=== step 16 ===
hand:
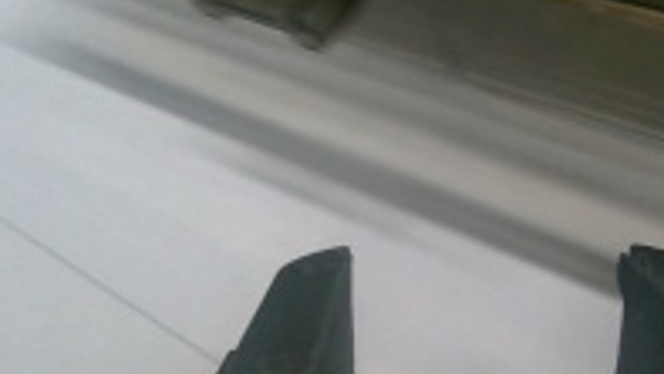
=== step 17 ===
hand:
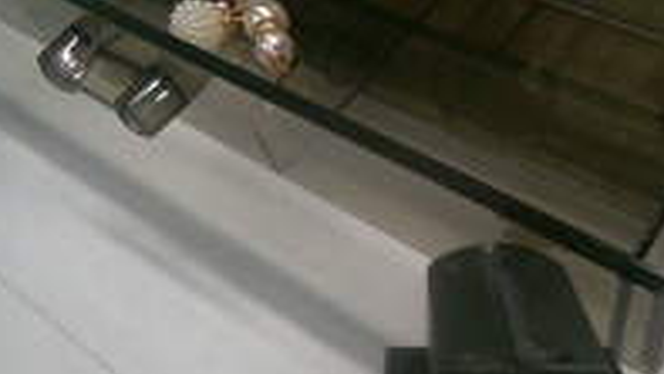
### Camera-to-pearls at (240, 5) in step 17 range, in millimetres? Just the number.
172

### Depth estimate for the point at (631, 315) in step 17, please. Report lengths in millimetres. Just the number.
89

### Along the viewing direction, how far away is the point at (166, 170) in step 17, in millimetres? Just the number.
209

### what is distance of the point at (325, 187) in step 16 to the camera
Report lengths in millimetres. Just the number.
185

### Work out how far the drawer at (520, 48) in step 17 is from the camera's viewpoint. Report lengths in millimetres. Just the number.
195

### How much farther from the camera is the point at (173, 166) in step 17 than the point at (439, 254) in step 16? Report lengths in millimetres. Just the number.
45

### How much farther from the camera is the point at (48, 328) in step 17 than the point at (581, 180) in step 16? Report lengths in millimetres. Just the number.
29

